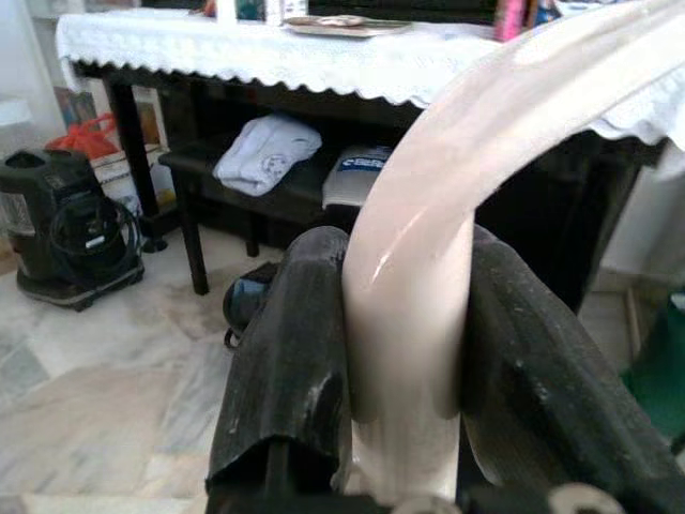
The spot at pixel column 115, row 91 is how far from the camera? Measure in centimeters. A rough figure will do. The estimated depth of the spot at pixel column 115, row 91 from the camera is 124 cm.
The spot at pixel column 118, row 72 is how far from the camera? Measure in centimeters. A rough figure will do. The estimated depth of the spot at pixel column 118, row 72 from the camera is 110 cm.
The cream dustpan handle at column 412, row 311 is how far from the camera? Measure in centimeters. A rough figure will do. The estimated depth of the cream dustpan handle at column 412, row 311 from the camera is 6 cm.
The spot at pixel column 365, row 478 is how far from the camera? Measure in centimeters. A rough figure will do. The estimated depth of the spot at pixel column 365, row 478 from the camera is 8 cm.
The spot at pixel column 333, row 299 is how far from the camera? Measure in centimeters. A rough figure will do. The estimated depth of the spot at pixel column 333, row 299 from the camera is 7 cm.
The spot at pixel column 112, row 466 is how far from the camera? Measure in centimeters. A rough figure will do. The estimated depth of the spot at pixel column 112, row 466 from the camera is 86 cm.
